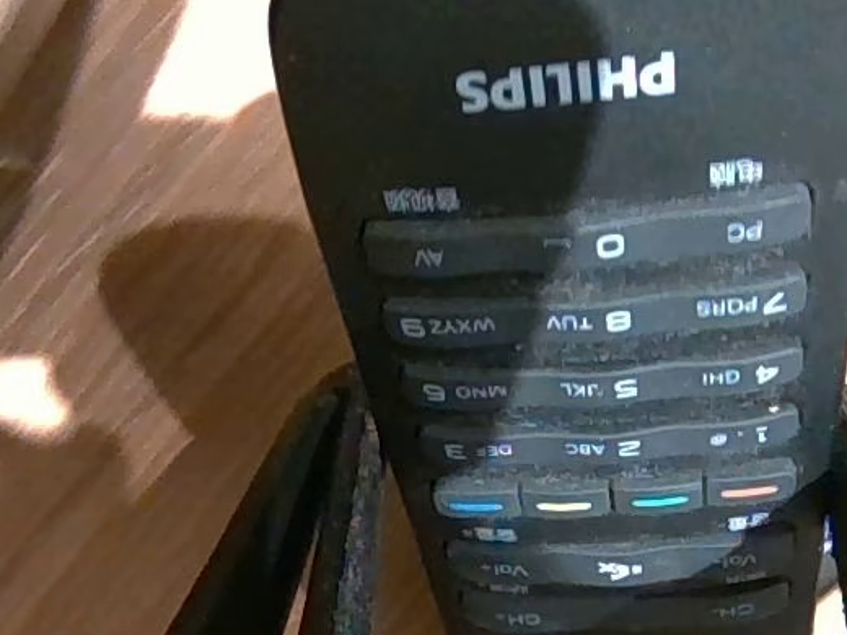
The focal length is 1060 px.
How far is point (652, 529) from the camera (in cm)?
10.2
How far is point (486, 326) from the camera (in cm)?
8.8
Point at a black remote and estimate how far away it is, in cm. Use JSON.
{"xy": [585, 165], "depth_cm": 7.8}
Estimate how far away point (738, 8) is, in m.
0.071
